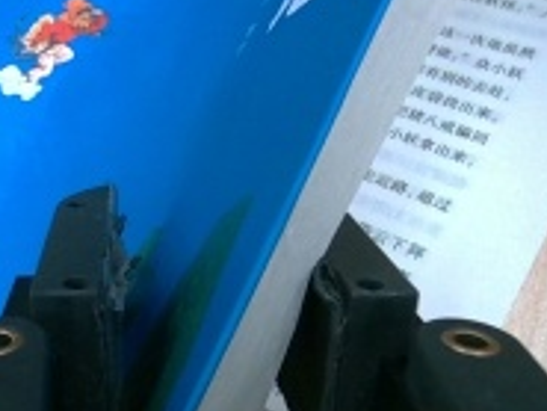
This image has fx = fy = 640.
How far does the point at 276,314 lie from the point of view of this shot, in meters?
0.083
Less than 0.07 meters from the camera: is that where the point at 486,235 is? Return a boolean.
false
